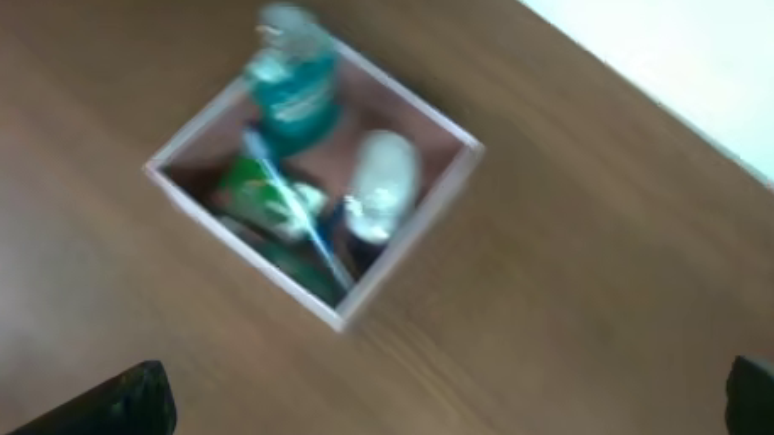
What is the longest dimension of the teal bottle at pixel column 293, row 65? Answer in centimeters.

Roughly 13.2 centimeters.

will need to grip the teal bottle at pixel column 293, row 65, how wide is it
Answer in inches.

2.8 inches wide.

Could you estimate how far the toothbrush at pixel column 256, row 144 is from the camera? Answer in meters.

I'd say 0.499 meters.

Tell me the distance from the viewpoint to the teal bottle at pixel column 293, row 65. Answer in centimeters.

Roughly 44.7 centimeters.

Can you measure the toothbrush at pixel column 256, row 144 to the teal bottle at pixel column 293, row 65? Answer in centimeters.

I'd say 9.3 centimeters.

